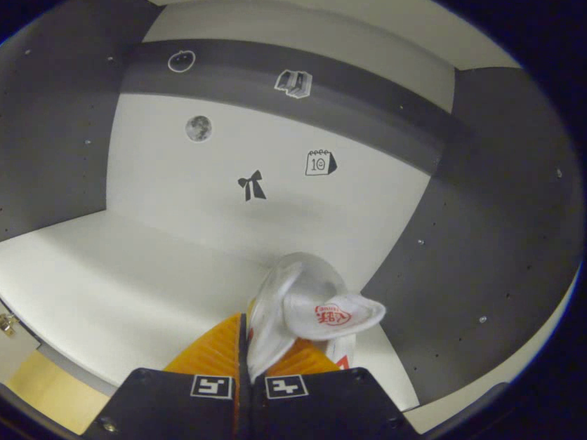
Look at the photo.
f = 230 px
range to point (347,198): 0.304 m
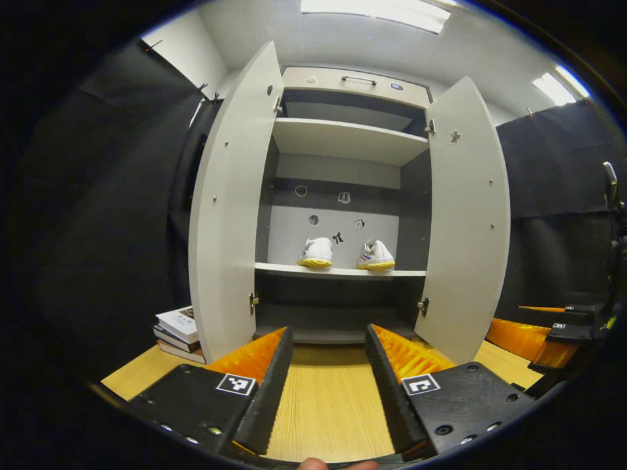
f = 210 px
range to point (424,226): 0.532 m
